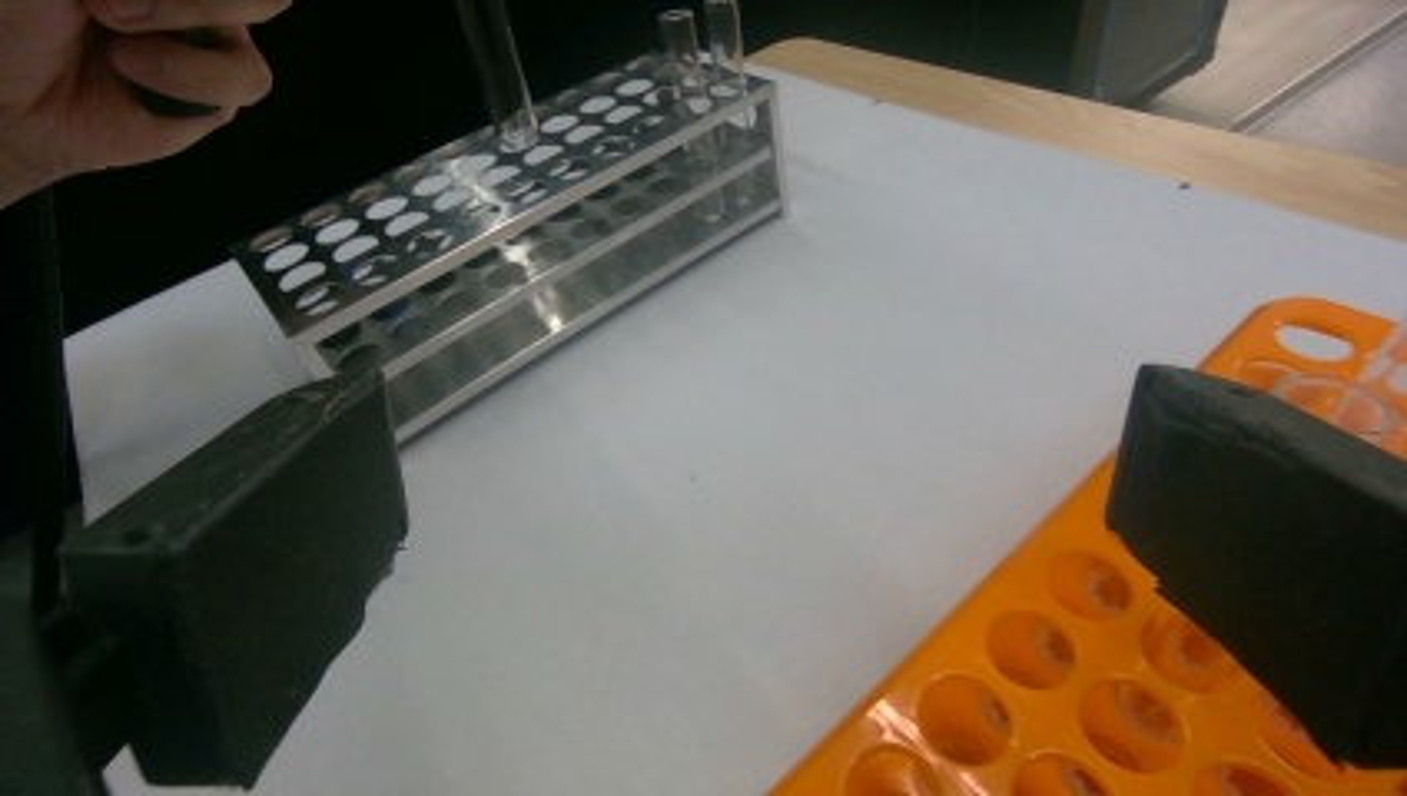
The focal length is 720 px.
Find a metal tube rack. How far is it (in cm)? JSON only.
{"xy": [443, 273], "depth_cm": 28.5}
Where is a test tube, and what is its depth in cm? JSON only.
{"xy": [499, 64], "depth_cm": 23.8}
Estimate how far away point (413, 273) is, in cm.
27.8
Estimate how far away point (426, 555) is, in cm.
27.0
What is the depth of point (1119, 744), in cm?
14.3
